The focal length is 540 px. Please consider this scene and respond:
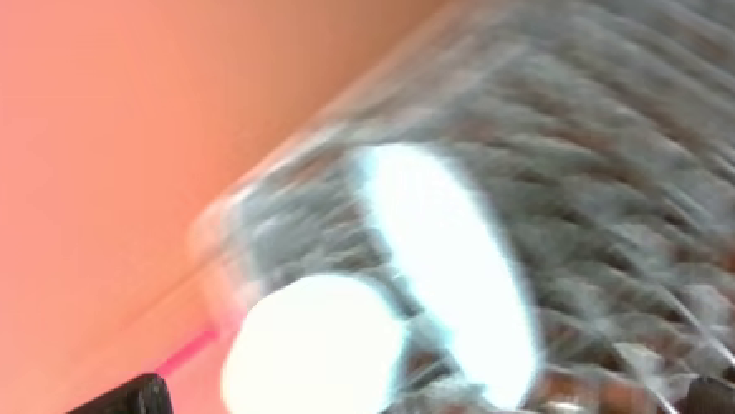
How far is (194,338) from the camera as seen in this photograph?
56.6 centimetres

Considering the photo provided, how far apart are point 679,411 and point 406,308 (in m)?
0.21

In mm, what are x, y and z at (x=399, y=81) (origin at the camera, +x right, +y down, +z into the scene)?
(32, -117, 502)

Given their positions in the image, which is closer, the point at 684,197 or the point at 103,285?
the point at 684,197

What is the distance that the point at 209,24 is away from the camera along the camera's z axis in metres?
0.47

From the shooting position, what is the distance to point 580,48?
1.478 feet

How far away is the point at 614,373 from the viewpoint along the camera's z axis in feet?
1.15

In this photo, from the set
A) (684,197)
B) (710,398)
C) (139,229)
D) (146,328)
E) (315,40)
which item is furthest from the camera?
(146,328)

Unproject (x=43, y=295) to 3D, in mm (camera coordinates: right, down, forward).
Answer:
(-324, 90, 580)

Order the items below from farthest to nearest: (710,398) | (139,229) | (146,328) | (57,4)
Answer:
(146,328), (139,229), (57,4), (710,398)

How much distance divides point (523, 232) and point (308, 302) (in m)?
0.18

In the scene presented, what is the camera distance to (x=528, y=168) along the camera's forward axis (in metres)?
0.44

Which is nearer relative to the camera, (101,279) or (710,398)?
(710,398)

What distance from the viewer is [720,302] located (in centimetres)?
33.4

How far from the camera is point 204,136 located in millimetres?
538

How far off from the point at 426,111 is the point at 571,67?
0.14 m

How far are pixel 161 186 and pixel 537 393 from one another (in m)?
0.40

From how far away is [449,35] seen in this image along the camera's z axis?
50.6 cm

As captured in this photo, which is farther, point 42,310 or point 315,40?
point 42,310

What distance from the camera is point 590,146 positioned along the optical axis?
421 mm

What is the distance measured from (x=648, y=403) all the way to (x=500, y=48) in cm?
32.3

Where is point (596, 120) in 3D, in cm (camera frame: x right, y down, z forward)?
(19.0, -7.2, 42.5)

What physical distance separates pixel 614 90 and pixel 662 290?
0.17 metres
